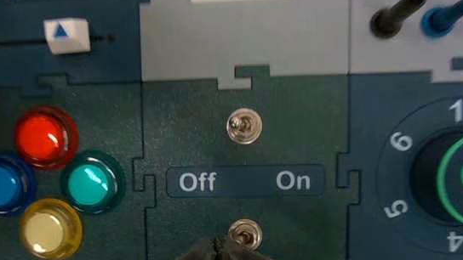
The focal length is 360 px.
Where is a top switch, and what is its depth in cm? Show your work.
Location: (242, 127)
Opposite edges: (226, 126), (262, 126)
Size in the image = 262 − 226 = 36 px
Real size ≈ 1.7 cm
Distance = focal length × real size / size in the image = 360 × 1.7 / 36 = 17.0 cm
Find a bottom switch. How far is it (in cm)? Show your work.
Location: (245, 233)
Opposite edges: (231, 225), (261, 238)
Size in the image = √((261 − 231)² + (238 − 225)²) = 33 px
Real size ≈ 1.6 cm
Distance = focal length × real size / size in the image = 360 × 1.6 / 33 = 17.5 cm
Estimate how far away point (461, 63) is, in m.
0.16
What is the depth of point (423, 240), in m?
0.17
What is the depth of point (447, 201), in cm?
14.9
